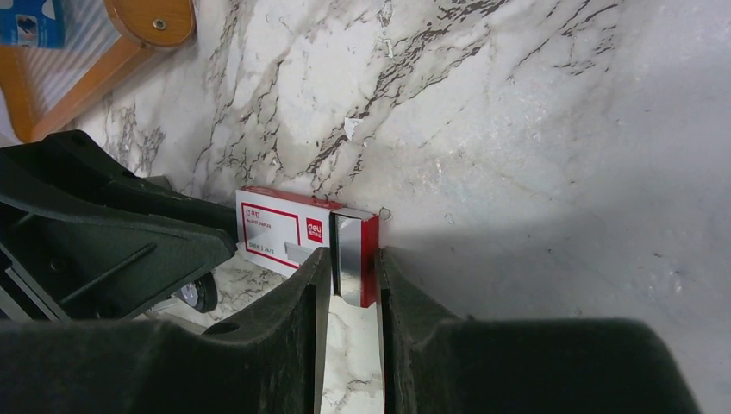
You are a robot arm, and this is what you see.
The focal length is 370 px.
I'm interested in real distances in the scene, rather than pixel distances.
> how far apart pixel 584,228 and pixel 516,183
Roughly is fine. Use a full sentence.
The vector from pixel 584,228 to pixel 516,183 has a length of 2 cm.
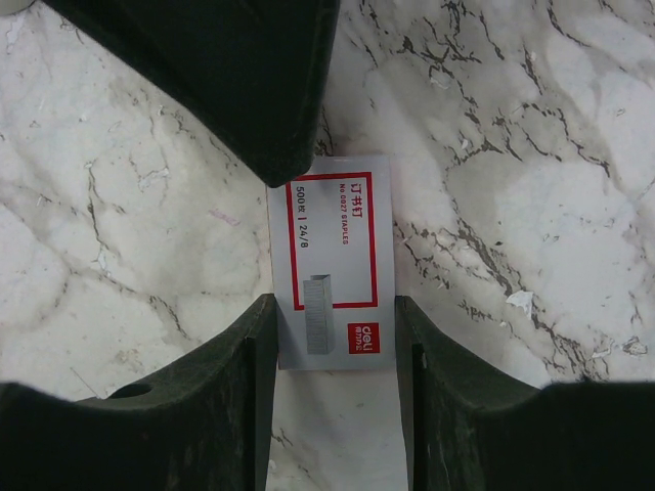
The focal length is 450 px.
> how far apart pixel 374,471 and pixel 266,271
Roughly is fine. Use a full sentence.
The vector from pixel 374,471 to pixel 266,271 has a length of 8 cm.
